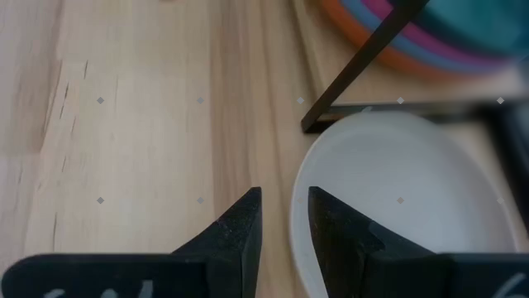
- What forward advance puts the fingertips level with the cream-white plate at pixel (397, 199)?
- 9.8 centimeters.
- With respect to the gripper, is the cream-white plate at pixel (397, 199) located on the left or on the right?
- Right.
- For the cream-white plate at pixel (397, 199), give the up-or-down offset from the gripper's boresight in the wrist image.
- Down 6.0 centimeters.
